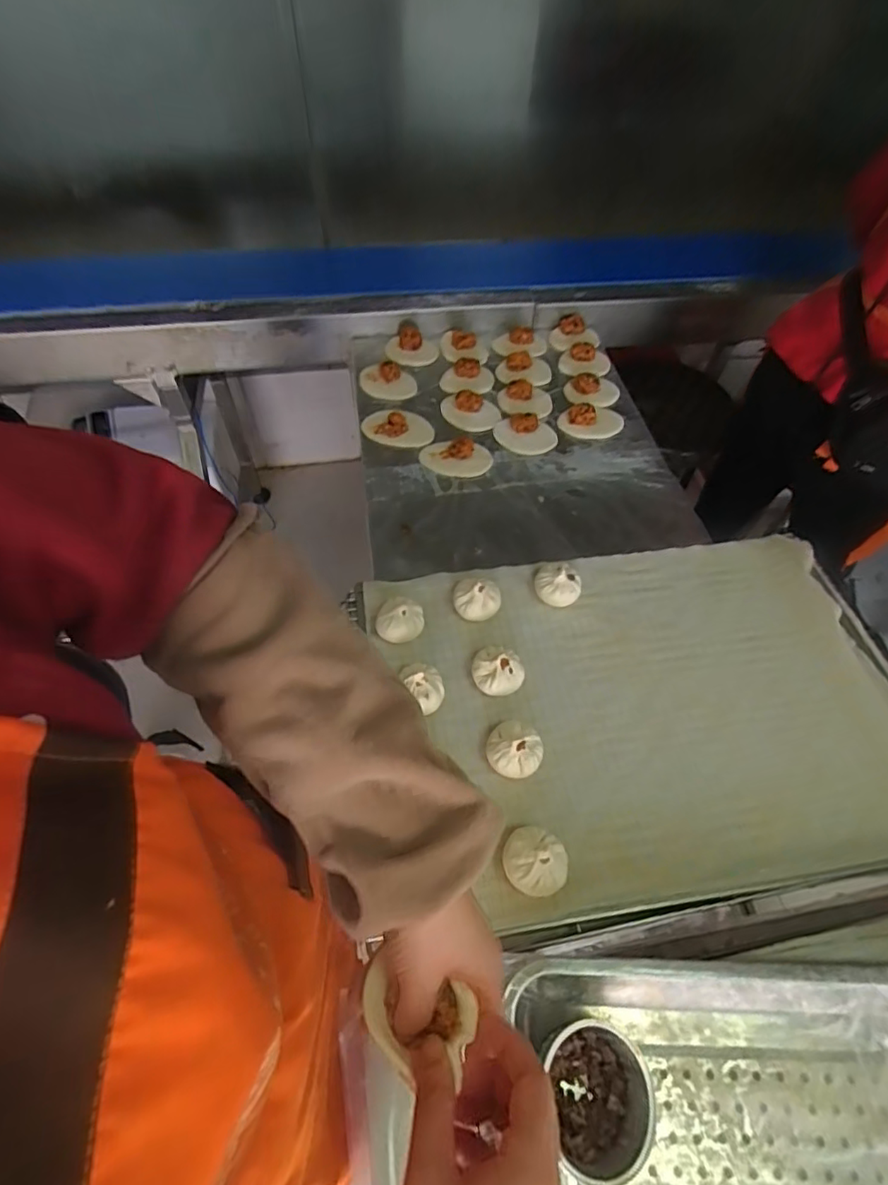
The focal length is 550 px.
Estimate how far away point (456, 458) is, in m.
0.866
